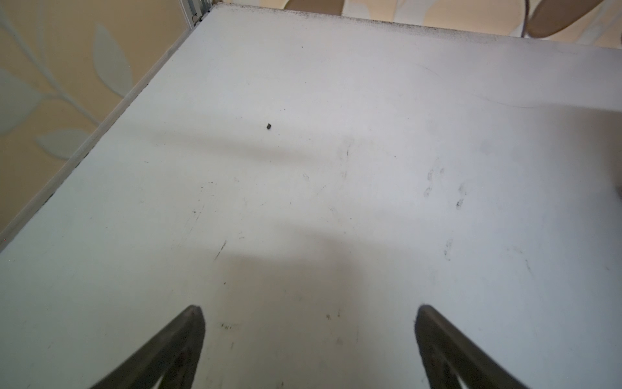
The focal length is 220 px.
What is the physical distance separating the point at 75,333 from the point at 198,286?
0.229 feet

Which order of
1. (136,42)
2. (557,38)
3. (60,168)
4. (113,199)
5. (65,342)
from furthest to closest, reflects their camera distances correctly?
(557,38) → (136,42) → (60,168) → (113,199) → (65,342)

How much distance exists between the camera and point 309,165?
0.187m

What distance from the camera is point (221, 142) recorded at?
199mm

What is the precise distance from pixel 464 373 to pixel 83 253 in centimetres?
22.0

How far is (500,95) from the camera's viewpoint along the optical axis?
0.240 metres

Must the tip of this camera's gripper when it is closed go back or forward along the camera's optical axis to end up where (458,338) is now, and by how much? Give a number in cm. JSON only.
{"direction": "back", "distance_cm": 2.3}

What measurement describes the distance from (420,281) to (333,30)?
31.6 centimetres

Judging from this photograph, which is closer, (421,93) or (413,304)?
(413,304)

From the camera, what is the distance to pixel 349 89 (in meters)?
0.239

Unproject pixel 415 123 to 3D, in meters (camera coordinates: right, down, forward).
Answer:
(0.103, -0.065, 0.214)

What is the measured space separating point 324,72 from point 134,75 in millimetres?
258

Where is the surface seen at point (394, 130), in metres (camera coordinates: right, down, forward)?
(0.081, -0.057, 0.210)

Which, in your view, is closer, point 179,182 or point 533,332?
point 533,332

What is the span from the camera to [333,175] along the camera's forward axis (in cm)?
18.3

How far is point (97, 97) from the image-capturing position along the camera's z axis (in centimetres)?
25.3

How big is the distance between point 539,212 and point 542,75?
7.83 inches

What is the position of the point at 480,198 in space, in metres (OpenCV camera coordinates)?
(0.136, 0.003, 0.174)

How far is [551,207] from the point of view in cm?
17.2

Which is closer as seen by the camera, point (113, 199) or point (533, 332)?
point (533, 332)

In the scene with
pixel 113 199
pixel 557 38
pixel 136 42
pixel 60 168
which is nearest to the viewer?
pixel 113 199

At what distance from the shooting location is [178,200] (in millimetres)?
169

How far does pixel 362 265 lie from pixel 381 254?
16 millimetres

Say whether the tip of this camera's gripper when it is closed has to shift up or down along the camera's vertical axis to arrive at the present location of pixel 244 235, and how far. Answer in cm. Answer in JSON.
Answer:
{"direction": "up", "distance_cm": 2.3}

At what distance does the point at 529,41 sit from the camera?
11.68 inches

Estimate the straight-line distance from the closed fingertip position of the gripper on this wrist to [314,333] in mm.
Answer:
43

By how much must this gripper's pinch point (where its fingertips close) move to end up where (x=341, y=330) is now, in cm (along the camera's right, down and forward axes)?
(1.9, 2.5, 3.5)
